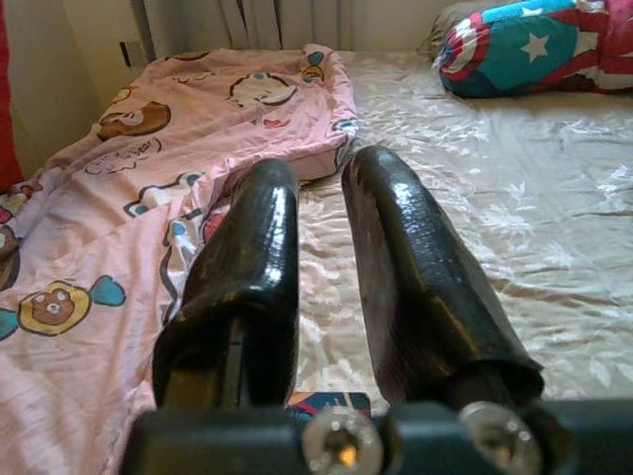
(1) Is the camera closer to the spot at pixel <137, 286> than to the spot at pixel <585, 87>? True or false?
Solution: true
(2) Can you tell how far the spot at pixel <551, 252> is from the camera, in cm? Round it. Just the number.
Solution: 62
(3) What is the depth value of the spot at pixel <198, 111>, in cm? Round it. Just the number.
Solution: 97
(4) I'd like to know the distance between the spot at pixel <585, 87> and the spot at pixel <168, 256>. (Unit: cm) Round it. Just the number.
Solution: 117
(5) Let me know the depth of the spot at pixel <476, 400>. (Unit: cm) Round it. Just the number.
Solution: 7
